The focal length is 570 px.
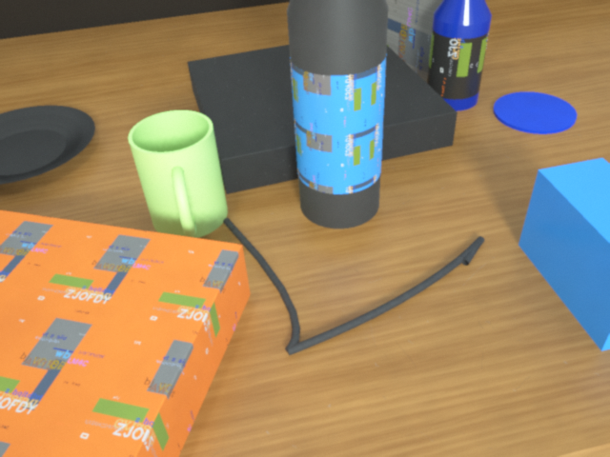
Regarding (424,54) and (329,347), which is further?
(424,54)

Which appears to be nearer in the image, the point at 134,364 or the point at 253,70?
the point at 134,364

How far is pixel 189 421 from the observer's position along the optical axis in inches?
14.53

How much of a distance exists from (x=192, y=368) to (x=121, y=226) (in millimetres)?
222

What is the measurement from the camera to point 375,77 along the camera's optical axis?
434 mm

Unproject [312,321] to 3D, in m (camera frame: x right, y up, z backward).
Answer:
(0.005, -0.072, -0.439)

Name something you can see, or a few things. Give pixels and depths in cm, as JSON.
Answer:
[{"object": "coaster", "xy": [535, 112], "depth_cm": 65.0}, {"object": "mug", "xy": [177, 169], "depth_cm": 46.0}]

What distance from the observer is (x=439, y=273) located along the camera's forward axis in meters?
0.462

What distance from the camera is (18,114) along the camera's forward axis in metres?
0.685

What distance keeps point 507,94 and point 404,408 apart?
1.483 feet

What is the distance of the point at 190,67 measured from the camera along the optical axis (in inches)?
27.52

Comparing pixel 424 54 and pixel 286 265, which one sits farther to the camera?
pixel 424 54

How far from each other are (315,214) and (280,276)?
0.074 metres

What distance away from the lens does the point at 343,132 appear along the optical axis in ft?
1.487

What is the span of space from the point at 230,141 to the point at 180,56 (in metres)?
0.325

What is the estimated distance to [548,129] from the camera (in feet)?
2.037

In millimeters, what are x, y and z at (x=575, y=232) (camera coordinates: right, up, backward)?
(194, -3, -409)

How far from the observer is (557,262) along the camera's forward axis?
0.439m
